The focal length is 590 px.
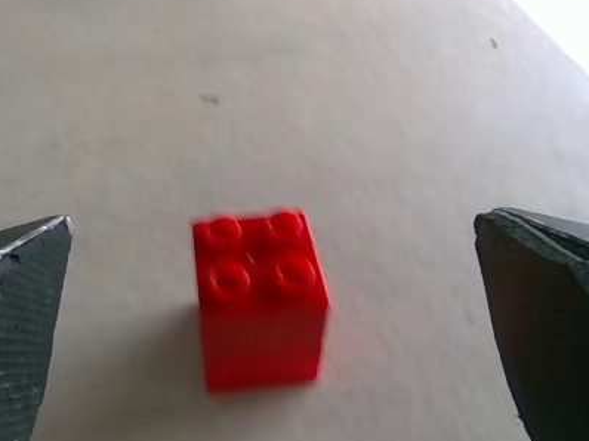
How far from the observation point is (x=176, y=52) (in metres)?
0.268

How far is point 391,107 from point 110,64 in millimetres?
129

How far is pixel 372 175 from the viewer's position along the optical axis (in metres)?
0.217

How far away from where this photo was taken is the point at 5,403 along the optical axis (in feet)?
0.236

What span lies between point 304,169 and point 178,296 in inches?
2.78

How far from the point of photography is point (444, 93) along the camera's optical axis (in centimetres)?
25.3

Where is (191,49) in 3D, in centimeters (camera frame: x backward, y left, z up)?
(-27.0, 4.9, 8.2)

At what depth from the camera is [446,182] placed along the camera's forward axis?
21.5 cm

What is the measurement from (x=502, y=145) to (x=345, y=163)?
6.1 centimetres

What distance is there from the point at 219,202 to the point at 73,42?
13.4cm

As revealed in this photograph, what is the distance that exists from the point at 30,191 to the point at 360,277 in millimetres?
121

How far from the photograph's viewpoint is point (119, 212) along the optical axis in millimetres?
199

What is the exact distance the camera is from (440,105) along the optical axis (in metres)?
0.247

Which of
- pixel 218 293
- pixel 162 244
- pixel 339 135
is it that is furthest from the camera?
pixel 339 135

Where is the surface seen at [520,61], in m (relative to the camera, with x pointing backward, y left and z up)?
(-0.271, -0.102, 0.073)

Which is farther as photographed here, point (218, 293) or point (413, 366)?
point (413, 366)

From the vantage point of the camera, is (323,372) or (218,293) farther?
(323,372)

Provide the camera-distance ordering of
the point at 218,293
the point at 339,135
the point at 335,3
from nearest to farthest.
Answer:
the point at 218,293, the point at 339,135, the point at 335,3

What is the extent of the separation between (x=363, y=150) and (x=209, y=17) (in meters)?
0.124

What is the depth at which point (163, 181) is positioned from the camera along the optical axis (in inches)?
8.30

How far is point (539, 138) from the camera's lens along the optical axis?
23.4cm

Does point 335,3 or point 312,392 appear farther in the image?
point 335,3

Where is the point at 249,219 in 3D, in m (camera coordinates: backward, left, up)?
(-0.152, 0.012, 0.000)
